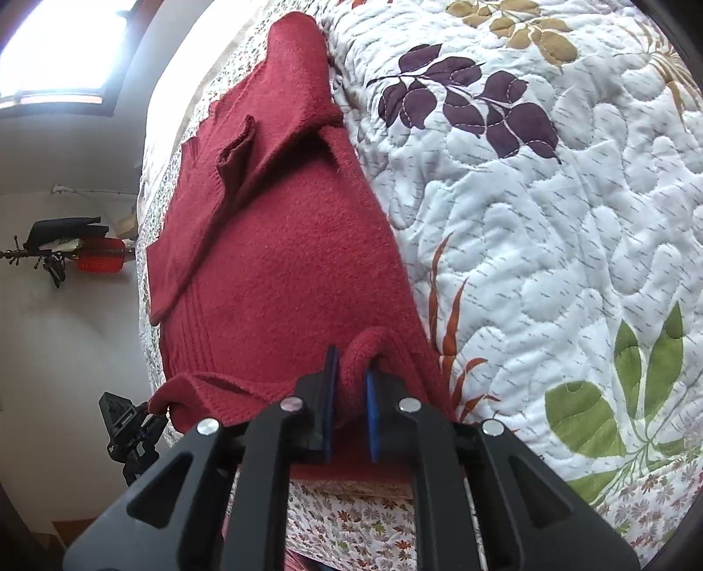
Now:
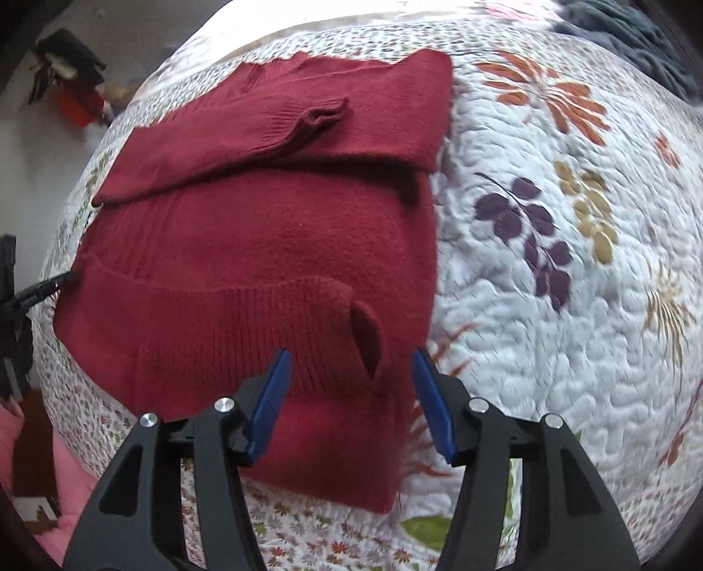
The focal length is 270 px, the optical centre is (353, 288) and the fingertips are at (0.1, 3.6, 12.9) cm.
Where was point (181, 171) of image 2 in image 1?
[186, 262]
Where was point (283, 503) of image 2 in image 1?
[387, 498]
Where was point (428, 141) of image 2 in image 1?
[310, 96]
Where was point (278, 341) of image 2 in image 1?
[295, 355]
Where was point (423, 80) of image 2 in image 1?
[284, 51]
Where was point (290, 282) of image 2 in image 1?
[283, 299]
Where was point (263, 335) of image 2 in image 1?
[284, 355]
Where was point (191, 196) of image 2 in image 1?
[203, 274]
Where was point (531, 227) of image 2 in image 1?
[446, 87]
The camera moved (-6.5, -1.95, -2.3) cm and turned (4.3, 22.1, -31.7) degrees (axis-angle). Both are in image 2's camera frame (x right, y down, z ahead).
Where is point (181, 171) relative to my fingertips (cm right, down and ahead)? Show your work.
Same point in image 1: (186, 262)
Lens distortion: too large to triangulate
Estimated depth ≈ 21.9 cm
Right of the camera ≈ -17.8 cm
Down from the camera ≈ -12.2 cm
From the fingertips = (right, down, depth) - fingertips = (-17.8, -12.2, 21.9) - (0.1, 3.6, 12.9) = (-17.9, -15.8, 9.0) cm
Between the fingers? no
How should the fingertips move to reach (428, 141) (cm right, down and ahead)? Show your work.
Same point in image 1: (310, 96)
Lens distortion: large, but it has little effect on this depth
With the camera's turn undone = (310, 96) rotated by (-4.3, -22.1, 31.7) degrees = (313, 92)
Shift in x = 313 - 428 = -115 px
Pixels from centre = 313 - 353 = -40 px
Depth = (focal length · move right - pixels from centre · move ahead) / shift = (270 · (-6.5) - (-40) · (-2.3)) / (-115) = (-1755 - 92) / (-115) = -1847 / (-115) = 16.1 cm
Right of the camera ≈ 5.2 cm
Down from the camera ≈ -10.2 cm
From the fingertips = (right, down, depth) - fingertips = (5.2, -10.2, 16.1) - (0.1, 3.6, 12.9) = (5.1, -13.8, 3.2) cm
Between the fingers? no
